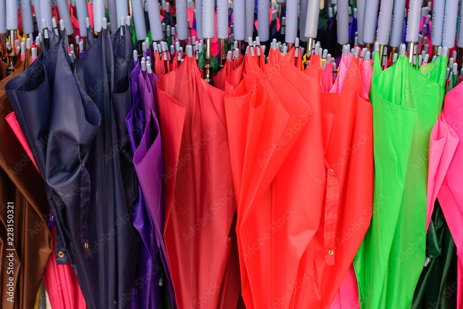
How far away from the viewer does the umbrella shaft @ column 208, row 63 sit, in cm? 112.0cm
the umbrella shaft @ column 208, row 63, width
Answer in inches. 0.5in
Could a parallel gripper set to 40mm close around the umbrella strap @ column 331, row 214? Yep
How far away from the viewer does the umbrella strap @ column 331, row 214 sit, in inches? 41.8in
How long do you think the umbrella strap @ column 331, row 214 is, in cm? 19.2cm
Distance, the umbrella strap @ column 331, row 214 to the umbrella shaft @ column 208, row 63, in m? 0.380m
